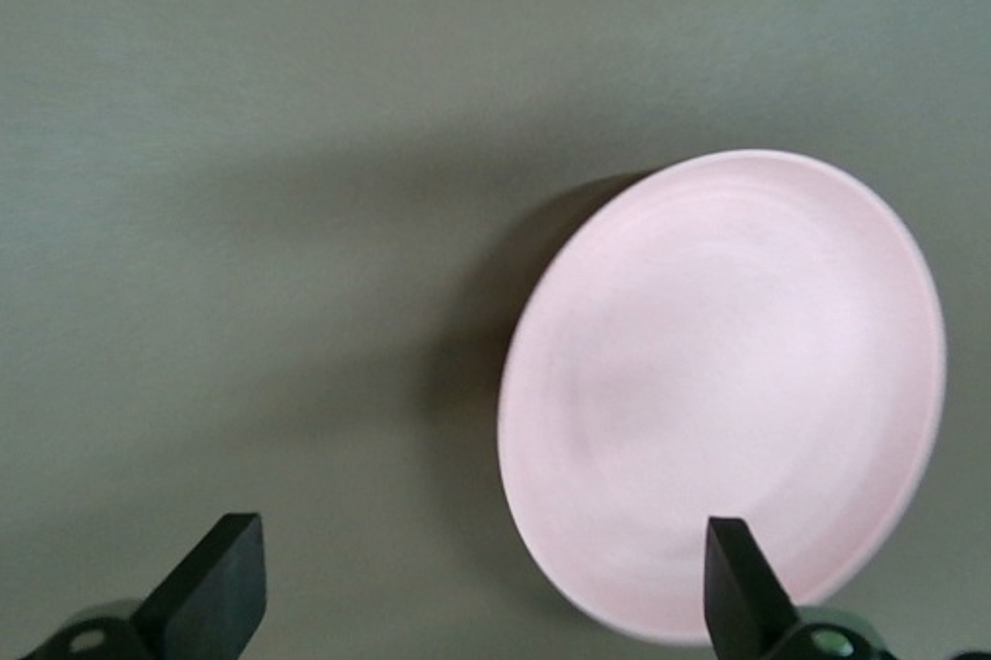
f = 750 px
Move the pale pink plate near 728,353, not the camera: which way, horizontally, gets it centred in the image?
Left
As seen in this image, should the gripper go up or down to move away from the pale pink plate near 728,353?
Down
